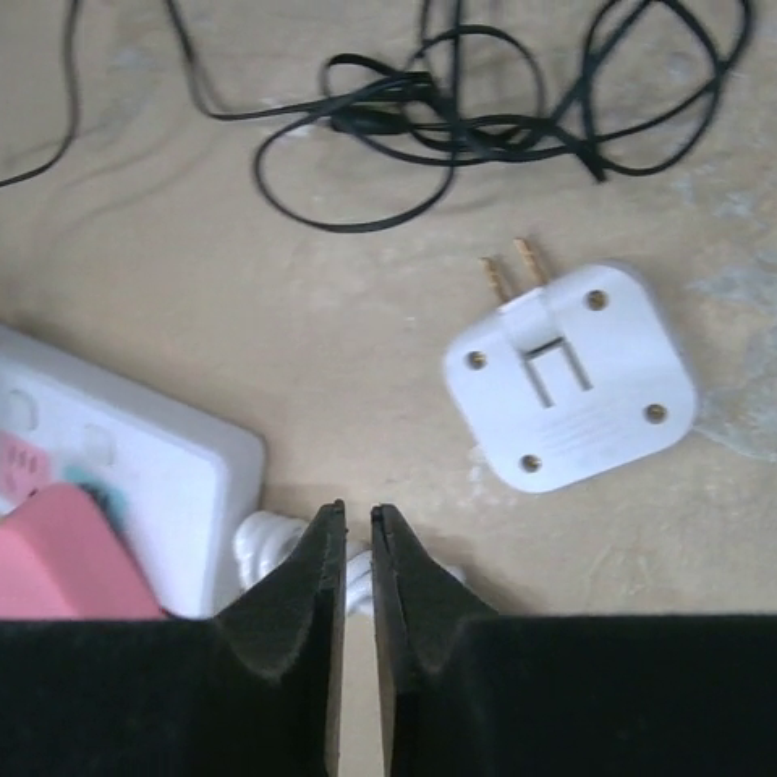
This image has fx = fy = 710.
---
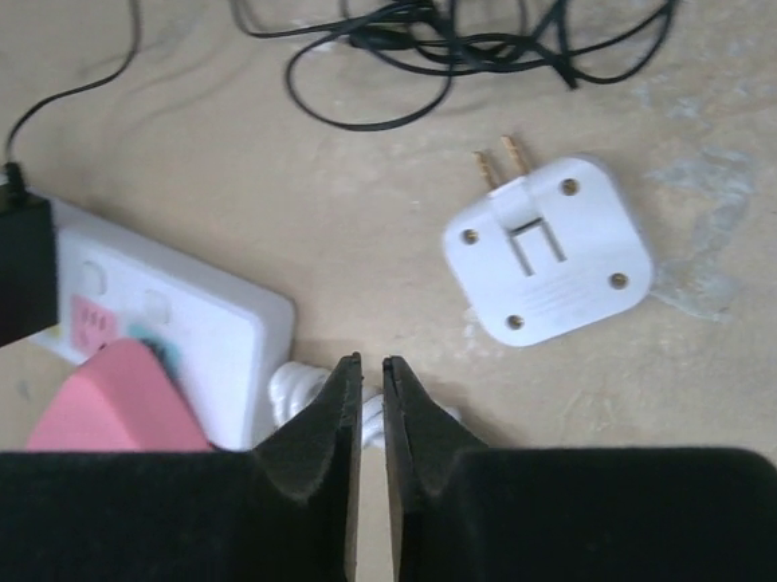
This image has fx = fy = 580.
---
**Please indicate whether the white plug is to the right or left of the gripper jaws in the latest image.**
right

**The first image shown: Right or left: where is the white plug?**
right

